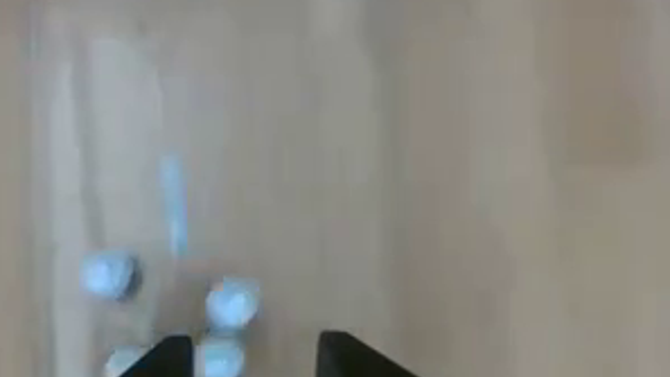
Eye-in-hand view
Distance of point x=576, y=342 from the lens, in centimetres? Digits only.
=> 32.8
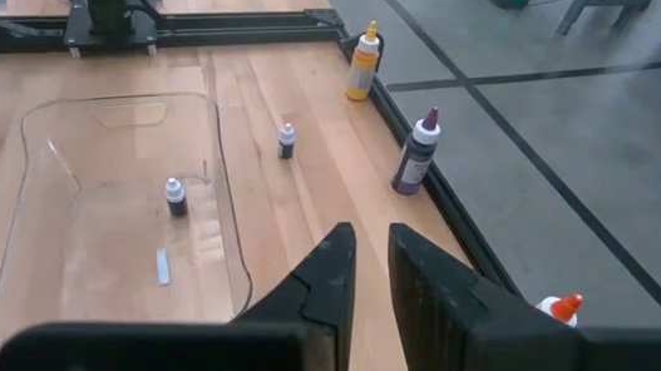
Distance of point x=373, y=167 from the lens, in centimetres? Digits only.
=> 52.9
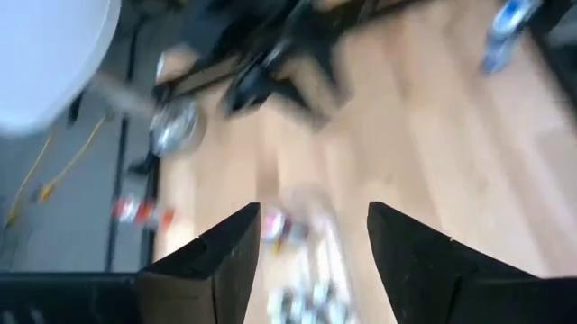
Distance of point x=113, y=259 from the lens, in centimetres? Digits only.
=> 187.9
